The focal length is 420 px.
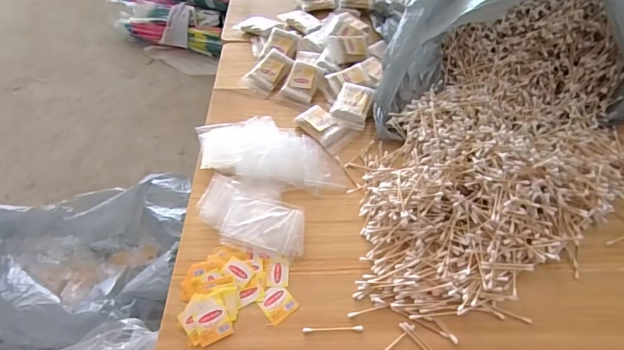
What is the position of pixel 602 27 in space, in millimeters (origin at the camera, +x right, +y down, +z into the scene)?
(479, -244, 687)

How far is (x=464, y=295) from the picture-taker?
48.4 cm

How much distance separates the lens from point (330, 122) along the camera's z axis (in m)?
0.661

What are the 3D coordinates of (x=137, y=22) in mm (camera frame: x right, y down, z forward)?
(-679, -595, 1624)

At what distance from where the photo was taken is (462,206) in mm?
547

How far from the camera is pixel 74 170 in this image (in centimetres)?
131.2

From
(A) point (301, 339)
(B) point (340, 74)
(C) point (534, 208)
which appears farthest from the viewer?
(B) point (340, 74)

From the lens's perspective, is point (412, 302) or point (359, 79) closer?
point (412, 302)

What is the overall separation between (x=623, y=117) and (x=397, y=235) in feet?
1.401

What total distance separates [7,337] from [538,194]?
3.104 feet

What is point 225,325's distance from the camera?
482mm

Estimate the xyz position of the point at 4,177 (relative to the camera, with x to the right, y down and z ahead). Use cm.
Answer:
(-97.0, 0.9, 131.4)

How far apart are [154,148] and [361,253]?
97.8cm

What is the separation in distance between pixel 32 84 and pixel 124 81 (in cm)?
32.5

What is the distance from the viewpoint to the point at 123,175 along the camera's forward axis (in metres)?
1.294

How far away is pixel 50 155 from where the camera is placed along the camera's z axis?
4.405ft

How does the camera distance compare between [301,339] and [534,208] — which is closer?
[301,339]

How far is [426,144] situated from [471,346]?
0.272 meters

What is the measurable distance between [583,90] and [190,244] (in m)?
0.660

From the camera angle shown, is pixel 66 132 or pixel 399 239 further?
pixel 66 132

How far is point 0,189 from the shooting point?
129.1 centimetres

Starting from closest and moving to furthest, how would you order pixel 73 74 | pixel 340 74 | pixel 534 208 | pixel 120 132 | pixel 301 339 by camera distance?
pixel 301 339 < pixel 534 208 < pixel 340 74 < pixel 120 132 < pixel 73 74

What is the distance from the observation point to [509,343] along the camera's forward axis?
18.51 inches
